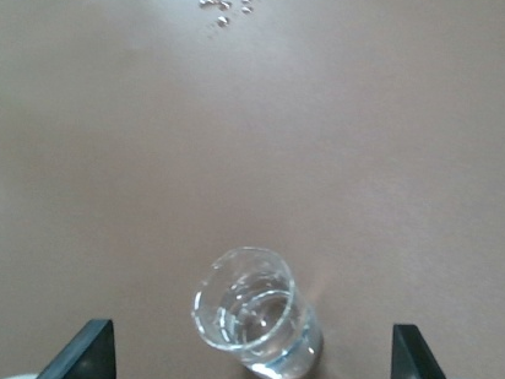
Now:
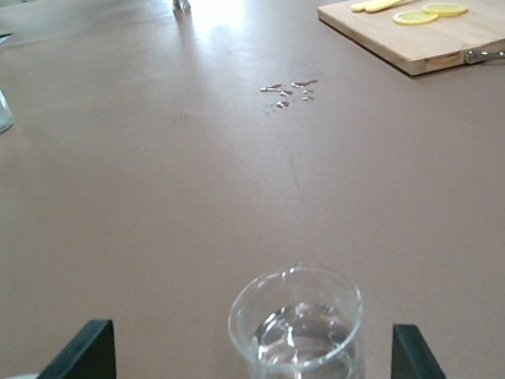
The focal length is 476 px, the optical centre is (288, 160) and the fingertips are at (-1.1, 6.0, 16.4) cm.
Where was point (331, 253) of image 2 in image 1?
[294, 207]
